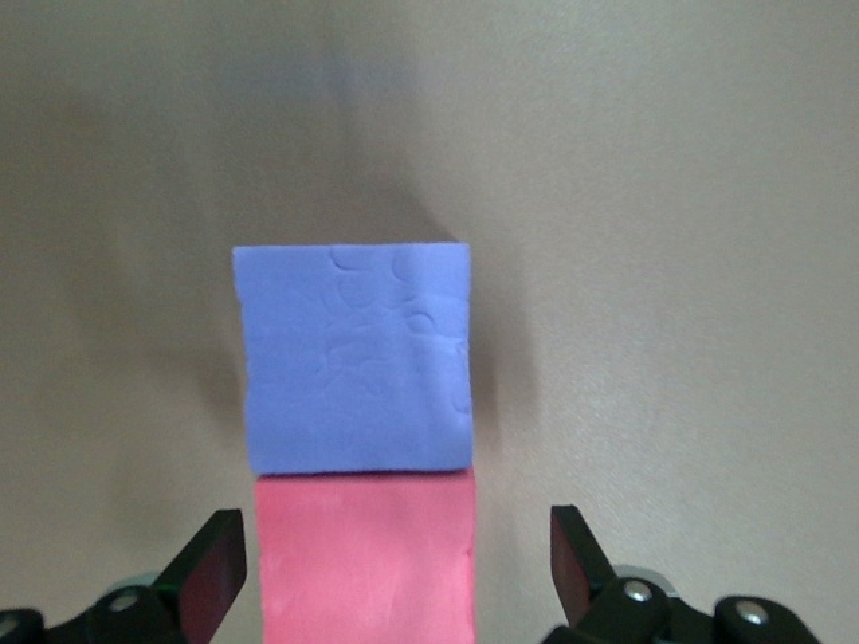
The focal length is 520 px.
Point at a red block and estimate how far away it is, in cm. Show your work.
Position in the image: (364, 569)
Endpoints: (261, 556), (474, 556)
Size in pixels = 474 − 261 = 213 px
Real size ≈ 5.7 cm
Distance from the camera = focal length × real size ÷ size in pixels = 520 × 5.7 ÷ 213 = 13.9 cm
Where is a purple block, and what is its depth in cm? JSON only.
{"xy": [356, 360], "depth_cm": 13.2}
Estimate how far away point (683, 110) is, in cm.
17.7
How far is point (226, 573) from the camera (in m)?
0.135
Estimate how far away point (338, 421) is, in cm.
13.4
